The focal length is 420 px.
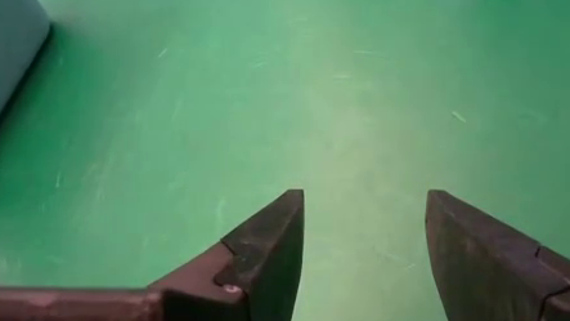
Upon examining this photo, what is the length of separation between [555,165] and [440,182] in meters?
0.07

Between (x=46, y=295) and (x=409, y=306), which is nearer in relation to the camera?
(x=46, y=295)

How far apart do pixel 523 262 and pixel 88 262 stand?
11.21 inches

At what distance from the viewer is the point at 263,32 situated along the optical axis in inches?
13.76

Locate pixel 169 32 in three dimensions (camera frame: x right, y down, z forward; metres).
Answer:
(-0.106, -0.118, 0.387)

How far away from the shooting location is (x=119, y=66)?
1.257 feet

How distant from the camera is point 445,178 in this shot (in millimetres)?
242

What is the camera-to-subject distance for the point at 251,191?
278 mm

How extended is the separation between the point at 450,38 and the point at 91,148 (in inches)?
11.35

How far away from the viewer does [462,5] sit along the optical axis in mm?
302

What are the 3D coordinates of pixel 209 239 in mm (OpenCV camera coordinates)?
(-47, 49, 270)

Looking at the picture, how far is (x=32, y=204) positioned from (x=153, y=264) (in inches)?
4.97

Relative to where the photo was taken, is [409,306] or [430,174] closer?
[409,306]

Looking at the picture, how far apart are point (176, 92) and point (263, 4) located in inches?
4.33

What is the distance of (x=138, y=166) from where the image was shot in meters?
0.32

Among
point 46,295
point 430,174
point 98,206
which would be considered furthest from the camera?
point 98,206

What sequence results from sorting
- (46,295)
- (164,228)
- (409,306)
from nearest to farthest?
(46,295) < (409,306) < (164,228)

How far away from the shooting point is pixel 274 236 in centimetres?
7.8

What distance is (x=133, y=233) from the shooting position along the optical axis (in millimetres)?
289

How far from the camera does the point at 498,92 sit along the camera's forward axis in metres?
0.26

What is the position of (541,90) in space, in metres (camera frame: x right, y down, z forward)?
(0.163, -0.044, 0.250)

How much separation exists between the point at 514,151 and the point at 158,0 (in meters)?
0.35

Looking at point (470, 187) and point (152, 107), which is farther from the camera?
point (152, 107)
